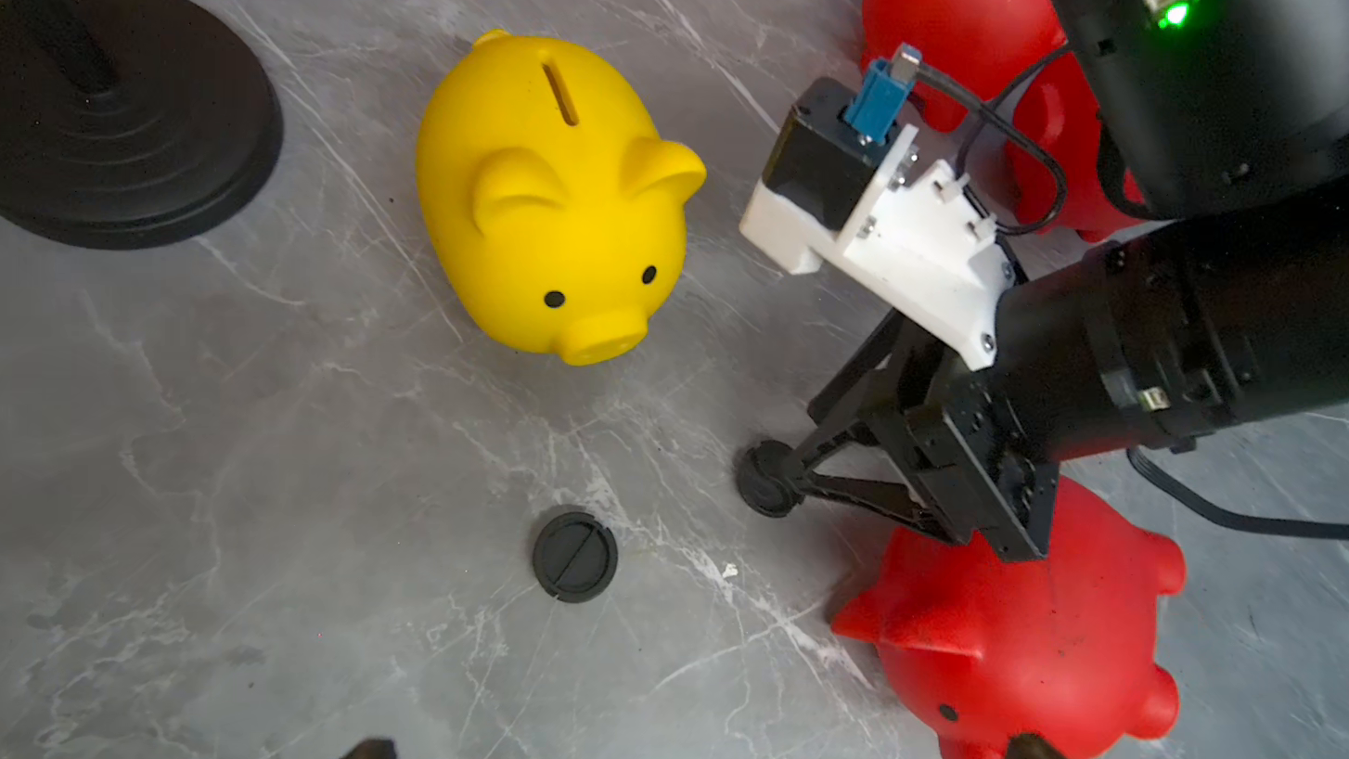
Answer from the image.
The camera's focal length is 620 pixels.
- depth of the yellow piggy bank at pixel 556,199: 201mm
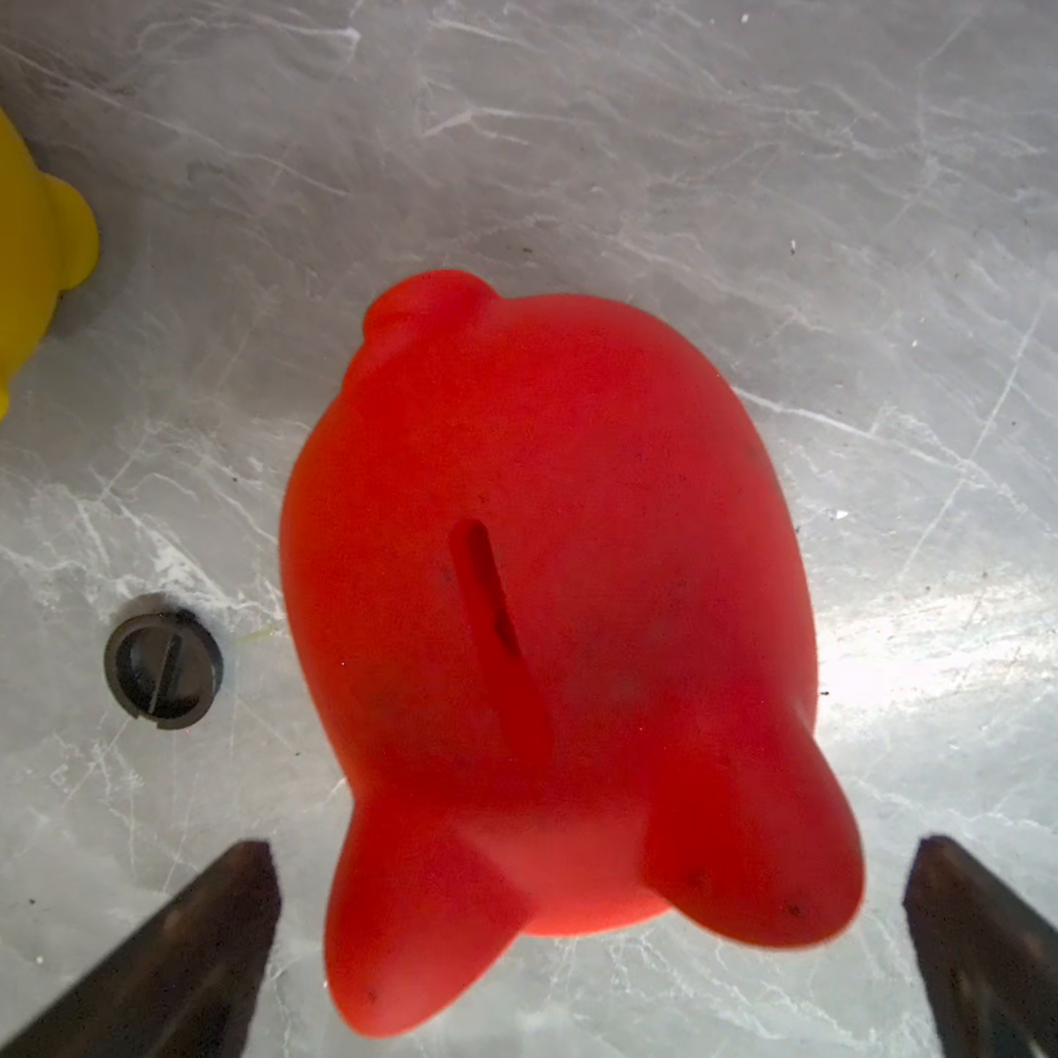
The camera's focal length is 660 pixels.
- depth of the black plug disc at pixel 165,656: 202mm
